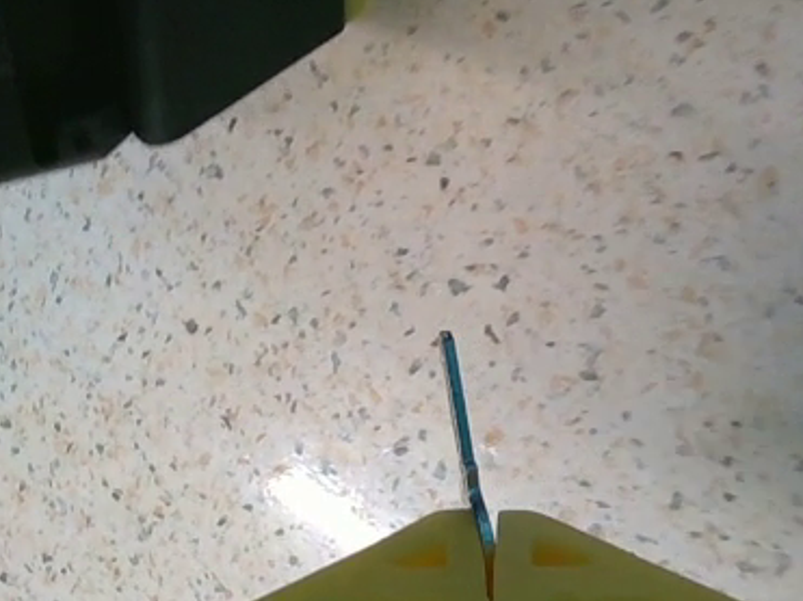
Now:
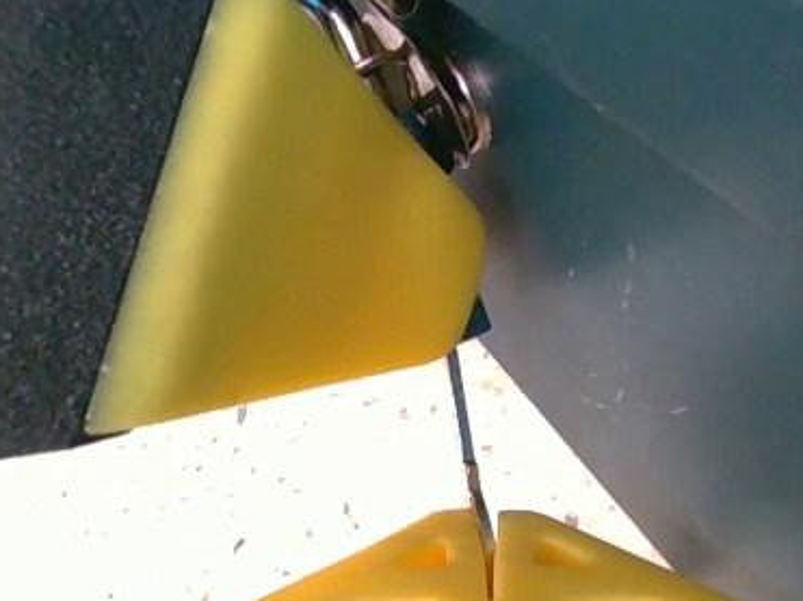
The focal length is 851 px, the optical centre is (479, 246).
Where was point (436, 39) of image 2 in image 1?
out of view
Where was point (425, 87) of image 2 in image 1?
out of view
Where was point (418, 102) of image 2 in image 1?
out of view
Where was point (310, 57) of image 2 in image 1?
out of view
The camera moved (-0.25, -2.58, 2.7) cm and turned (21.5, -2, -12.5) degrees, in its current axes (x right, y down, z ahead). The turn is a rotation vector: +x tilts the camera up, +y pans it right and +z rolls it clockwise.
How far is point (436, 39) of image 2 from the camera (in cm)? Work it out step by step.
In image 1: out of view, so can't triangulate
Depth by eye ≈ 9.5 cm
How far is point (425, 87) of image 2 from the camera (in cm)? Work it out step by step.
In image 1: out of view, so can't triangulate
Depth by eye ≈ 9.3 cm
